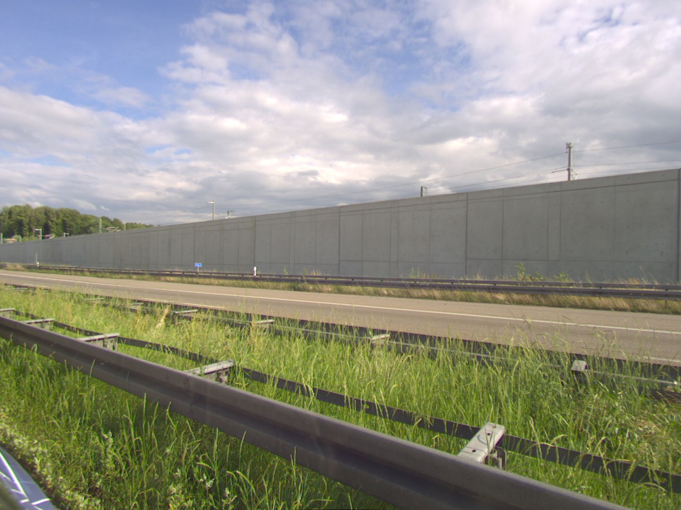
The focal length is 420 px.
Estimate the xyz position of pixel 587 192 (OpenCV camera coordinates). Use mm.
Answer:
(12445, -3051, 21311)

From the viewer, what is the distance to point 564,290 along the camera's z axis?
16.5m

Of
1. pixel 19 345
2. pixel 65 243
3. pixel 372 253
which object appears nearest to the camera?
pixel 19 345

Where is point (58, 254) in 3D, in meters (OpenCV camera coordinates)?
(-47.16, -0.13, 71.41)

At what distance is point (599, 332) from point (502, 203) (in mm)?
15244

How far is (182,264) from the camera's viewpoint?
4596 centimetres

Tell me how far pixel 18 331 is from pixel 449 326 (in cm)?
865

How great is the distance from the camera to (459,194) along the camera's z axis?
2566cm

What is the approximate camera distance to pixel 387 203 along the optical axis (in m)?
29.0

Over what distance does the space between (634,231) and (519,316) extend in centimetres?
1133

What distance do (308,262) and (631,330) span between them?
25.5 m

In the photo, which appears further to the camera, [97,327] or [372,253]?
[372,253]

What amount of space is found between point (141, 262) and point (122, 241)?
6032 millimetres

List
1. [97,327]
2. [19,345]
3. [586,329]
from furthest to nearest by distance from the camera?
[586,329] > [97,327] > [19,345]

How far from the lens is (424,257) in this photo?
2719cm

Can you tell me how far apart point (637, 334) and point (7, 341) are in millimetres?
11960

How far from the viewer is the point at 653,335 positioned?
9.43 m

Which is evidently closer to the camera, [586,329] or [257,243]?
[586,329]

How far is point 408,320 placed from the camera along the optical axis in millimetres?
11787

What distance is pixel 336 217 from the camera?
1261 inches

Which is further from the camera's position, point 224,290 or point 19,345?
point 224,290

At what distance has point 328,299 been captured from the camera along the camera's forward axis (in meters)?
19.7

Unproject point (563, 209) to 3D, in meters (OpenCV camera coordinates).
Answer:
(11.59, -2.30, 21.99)
